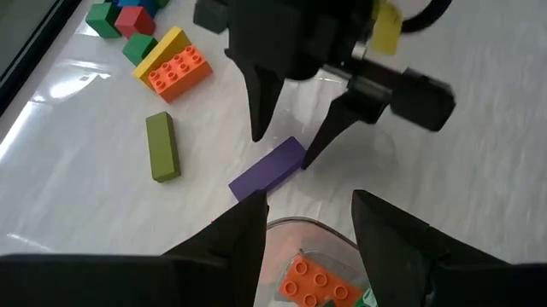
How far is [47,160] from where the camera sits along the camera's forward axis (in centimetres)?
32.1

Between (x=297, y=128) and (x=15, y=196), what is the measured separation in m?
0.326

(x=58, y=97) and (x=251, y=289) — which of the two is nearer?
(x=251, y=289)

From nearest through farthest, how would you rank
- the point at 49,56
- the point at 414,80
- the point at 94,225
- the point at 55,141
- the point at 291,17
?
the point at 291,17 → the point at 414,80 → the point at 94,225 → the point at 55,141 → the point at 49,56

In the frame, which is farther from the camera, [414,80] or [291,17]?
[414,80]

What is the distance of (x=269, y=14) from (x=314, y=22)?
0.021 m

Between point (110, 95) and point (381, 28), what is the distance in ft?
1.046

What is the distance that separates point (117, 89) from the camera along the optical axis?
1.115 feet

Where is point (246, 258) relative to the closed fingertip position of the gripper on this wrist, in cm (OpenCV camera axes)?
(-1.8, 0.8, -3.6)

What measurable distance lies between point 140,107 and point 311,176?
21.6 centimetres

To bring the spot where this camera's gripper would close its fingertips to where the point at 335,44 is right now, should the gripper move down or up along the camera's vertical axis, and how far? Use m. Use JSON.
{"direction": "up", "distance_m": 0.071}

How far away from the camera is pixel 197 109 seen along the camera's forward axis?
0.308 m

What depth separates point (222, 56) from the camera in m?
0.328

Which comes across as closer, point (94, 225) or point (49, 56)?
point (94, 225)

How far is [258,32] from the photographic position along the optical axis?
0.136m

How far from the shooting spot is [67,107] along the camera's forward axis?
1.129 feet

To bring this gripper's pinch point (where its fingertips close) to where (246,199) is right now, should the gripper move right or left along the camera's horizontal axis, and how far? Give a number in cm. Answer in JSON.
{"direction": "left", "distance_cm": 2.0}

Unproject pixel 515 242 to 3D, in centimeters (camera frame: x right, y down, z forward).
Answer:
(18.6, 6.7, 21.2)

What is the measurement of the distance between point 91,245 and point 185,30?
273 millimetres

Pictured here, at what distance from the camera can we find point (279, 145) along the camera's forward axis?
263 mm

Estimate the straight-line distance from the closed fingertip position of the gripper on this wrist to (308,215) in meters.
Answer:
0.143

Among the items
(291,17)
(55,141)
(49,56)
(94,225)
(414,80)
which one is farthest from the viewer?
(49,56)

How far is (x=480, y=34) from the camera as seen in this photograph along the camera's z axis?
27.9 centimetres

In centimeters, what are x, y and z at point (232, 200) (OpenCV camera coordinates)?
(-4.2, 4.3, 26.5)

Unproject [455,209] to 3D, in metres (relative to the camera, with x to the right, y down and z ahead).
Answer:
(0.149, 0.044, 0.228)

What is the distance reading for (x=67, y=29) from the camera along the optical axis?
39.7 cm

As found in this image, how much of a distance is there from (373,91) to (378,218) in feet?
0.366
